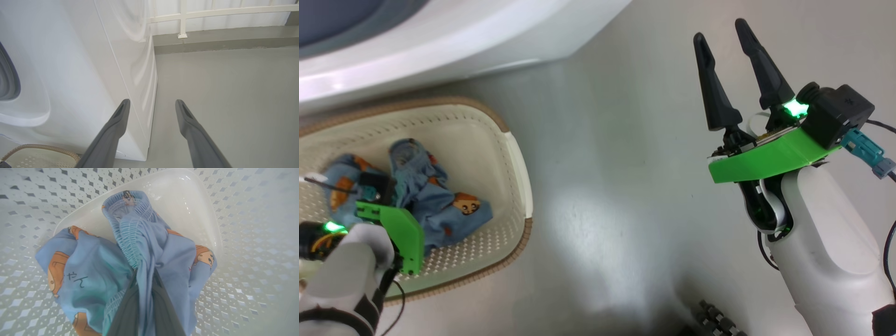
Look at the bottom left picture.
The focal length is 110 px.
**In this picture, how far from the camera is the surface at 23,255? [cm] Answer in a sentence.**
Along the camera's viewing axis, the surface at 23,255 is 14.6 centimetres out.

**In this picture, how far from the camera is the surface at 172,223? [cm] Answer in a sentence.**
Along the camera's viewing axis, the surface at 172,223 is 22.3 centimetres out.

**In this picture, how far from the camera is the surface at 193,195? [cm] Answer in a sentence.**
Along the camera's viewing axis, the surface at 193,195 is 19.1 centimetres out.

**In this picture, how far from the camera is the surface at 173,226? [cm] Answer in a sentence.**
Along the camera's viewing axis, the surface at 173,226 is 22.4 centimetres out.

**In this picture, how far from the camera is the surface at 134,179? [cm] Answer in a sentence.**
Along the camera's viewing axis, the surface at 134,179 is 19.8 centimetres out.

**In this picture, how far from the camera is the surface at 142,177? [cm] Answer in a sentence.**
Along the camera's viewing axis, the surface at 142,177 is 20.0 centimetres out.

